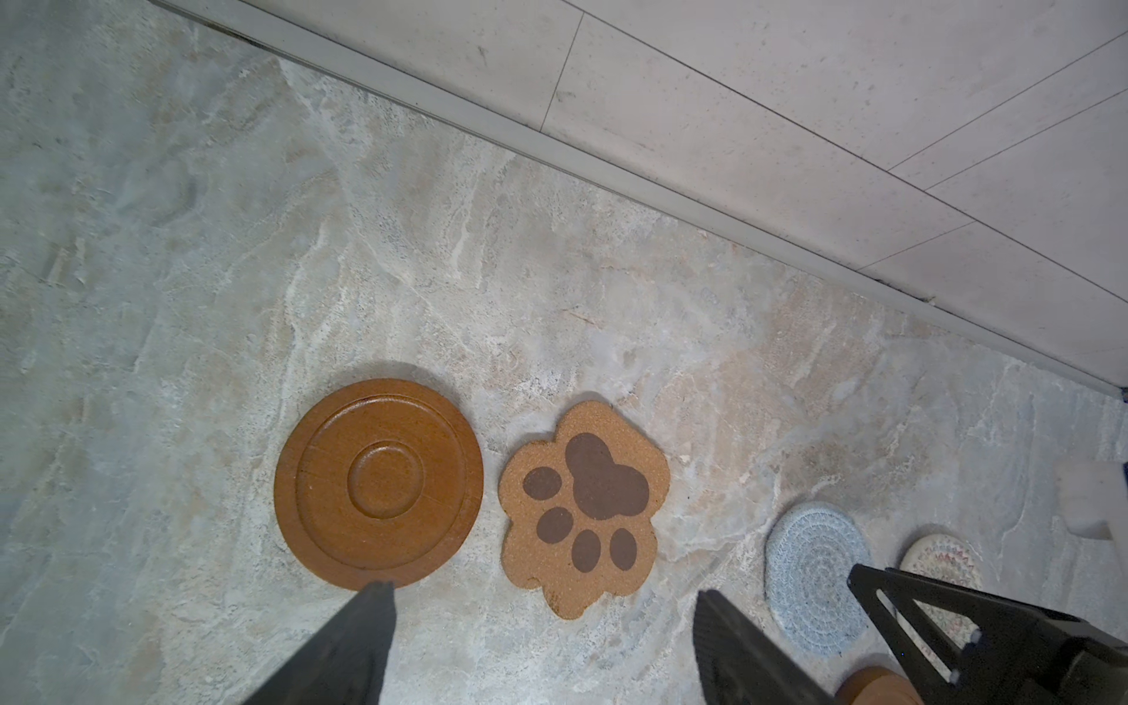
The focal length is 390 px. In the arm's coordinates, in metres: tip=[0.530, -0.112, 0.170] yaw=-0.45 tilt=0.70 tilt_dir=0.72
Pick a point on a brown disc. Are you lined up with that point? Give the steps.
Brown disc: pixel (379, 482)
Going straight down, the gripper lands at: (473, 501)
Error right in the image ~ -0.053 m
Error up in the image ~ 0.012 m
Image right, in the arm's axes = (cos(yaw), sin(yaw)) = (cos(-0.45), sin(-0.45)) = (0.900, -0.435)
Image up, in the arm's axes = (-sin(yaw), cos(yaw)) = (0.435, 0.900)
Move = error right * image right + error up * image up = -0.053 * (0.900, -0.435) + 0.012 * (0.435, 0.900) = (-0.042, 0.034) m
Target = tip + move = (0.530, -0.112) + (-0.042, 0.034) = (0.488, -0.078) m
Distance to move = sqrt((-0.042)**2 + 0.034**2) = 0.054 m
Lined up (within 0.02 m)? 0.054 >= 0.02, so no
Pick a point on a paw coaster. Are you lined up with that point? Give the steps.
Paw coaster: pixel (584, 507)
Going straight down, the gripper lands at: (473, 501)
Error right in the image ~ 0.072 m
Error up in the image ~ -0.009 m
Image right, in the arm's axes = (cos(yaw), sin(yaw)) = (cos(-0.45), sin(-0.45)) = (0.900, -0.435)
Image up, in the arm's axes = (-sin(yaw), cos(yaw)) = (0.435, 0.900)
Move = error right * image right + error up * image up = 0.072 * (0.900, -0.435) + (-0.009) * (0.435, 0.900) = (0.061, -0.039) m
Target = tip + move = (0.530, -0.112) + (0.061, -0.039) = (0.591, -0.151) m
Distance to move = sqrt(0.061**2 + (-0.039)**2) = 0.072 m
Lined up (within 0.02 m)? 0.072 >= 0.02, so no
